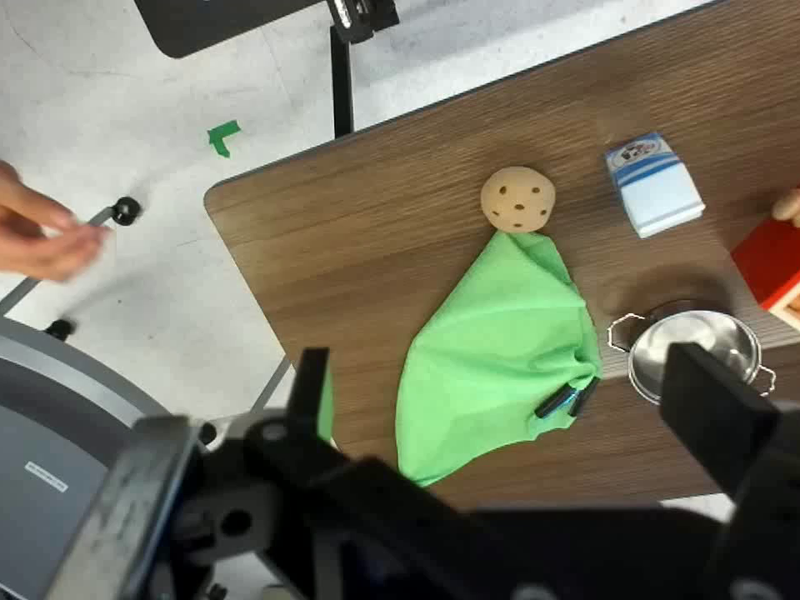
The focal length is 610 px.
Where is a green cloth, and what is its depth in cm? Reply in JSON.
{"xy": [506, 342], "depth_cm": 55.6}
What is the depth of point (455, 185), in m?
0.49
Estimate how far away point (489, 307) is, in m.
0.54
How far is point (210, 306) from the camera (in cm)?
155.2
